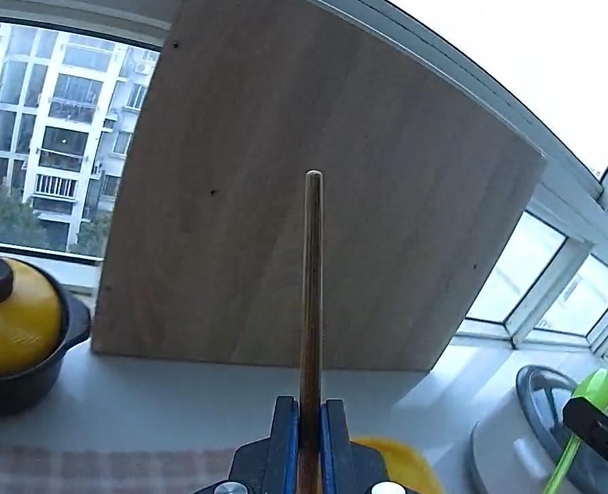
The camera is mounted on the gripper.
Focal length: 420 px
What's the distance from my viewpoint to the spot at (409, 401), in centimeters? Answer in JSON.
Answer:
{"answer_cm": 59.3}
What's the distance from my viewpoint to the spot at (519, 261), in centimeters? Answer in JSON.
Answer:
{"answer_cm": 87.6}
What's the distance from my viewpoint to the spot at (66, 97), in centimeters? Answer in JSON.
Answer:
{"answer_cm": 40.4}
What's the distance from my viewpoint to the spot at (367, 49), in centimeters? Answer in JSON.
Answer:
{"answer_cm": 38.8}
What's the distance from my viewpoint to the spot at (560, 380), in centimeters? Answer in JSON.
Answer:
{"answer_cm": 52.4}
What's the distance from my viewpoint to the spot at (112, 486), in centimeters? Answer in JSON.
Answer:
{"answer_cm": 29.2}
